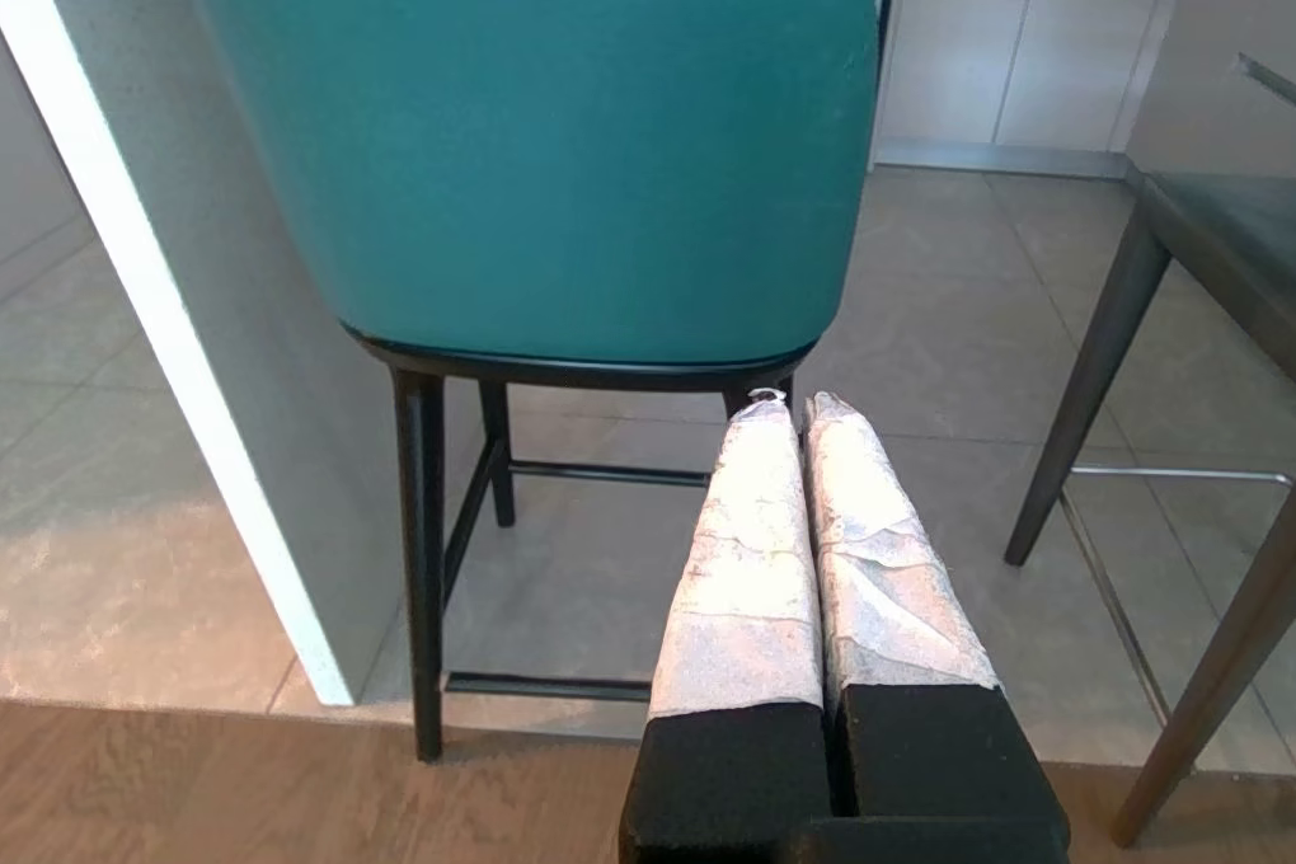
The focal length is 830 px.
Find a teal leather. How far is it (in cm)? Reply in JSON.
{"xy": [566, 167], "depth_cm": 44.3}
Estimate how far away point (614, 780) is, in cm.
92.1
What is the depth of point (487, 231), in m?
0.48
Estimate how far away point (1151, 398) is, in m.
1.54
